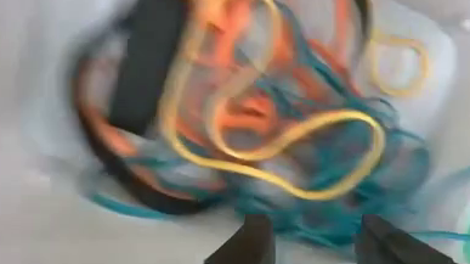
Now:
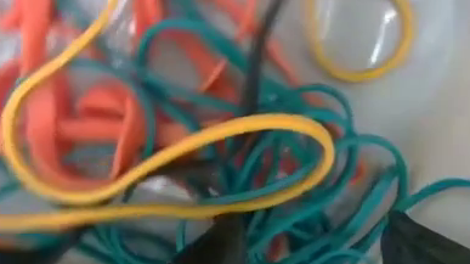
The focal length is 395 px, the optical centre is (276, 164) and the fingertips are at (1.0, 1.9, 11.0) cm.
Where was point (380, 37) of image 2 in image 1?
[412, 70]
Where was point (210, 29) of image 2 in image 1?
[317, 65]
